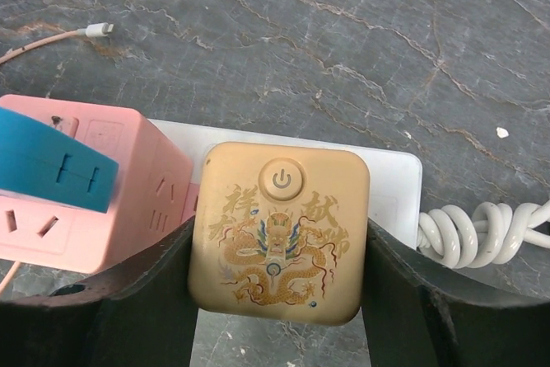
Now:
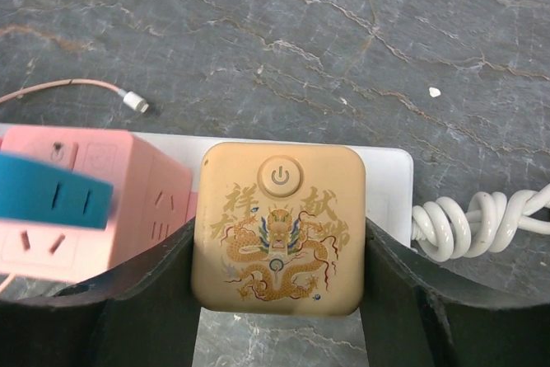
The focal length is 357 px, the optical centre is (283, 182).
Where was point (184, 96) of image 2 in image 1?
[234, 116]
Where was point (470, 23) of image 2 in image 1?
[537, 64]
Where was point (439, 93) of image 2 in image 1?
[507, 134]
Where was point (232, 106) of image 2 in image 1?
[288, 131]
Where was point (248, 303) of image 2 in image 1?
moved
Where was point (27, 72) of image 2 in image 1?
[56, 76]
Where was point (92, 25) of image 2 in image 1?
[132, 30]
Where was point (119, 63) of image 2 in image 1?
[162, 74]
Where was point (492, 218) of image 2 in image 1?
moved
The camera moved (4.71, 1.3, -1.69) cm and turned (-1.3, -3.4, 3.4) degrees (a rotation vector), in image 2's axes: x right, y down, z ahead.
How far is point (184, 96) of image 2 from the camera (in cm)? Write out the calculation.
In image 1: (234, 116)
Lens distortion: small
With the camera's turn undone = (234, 116) rotated by (1.3, 3.4, -3.4) degrees = (251, 110)
Disparity in x = 251 - 184 = 67 px
Pixels from centre = 251 - 283 = -32 px
Depth = (focal length × move right - pixels from centre × move ahead) / disparity = (357 × 4.71 - (-32) × (-1.69)) / 67 = (1681.47 - 54.08) / 67 = 1627.39 / 67 = 24.3 cm
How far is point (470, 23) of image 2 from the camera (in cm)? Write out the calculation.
In image 1: (537, 64)
Lens distortion: small
With the camera's turn undone = (537, 64) rotated by (1.3, 3.4, -3.4) degrees = (564, 33)
Disparity in x = 564 - 470 = 94 px
Pixels from centre = 564 - 283 = 281 px
Depth = (focal length × move right - pixels from centre × move ahead) / disparity = (357 × 4.71 - 281 × (-1.69)) / 94 = (1681.47 - (-474.89)) / 94 = 2156.36 / 94 = 22.9 cm
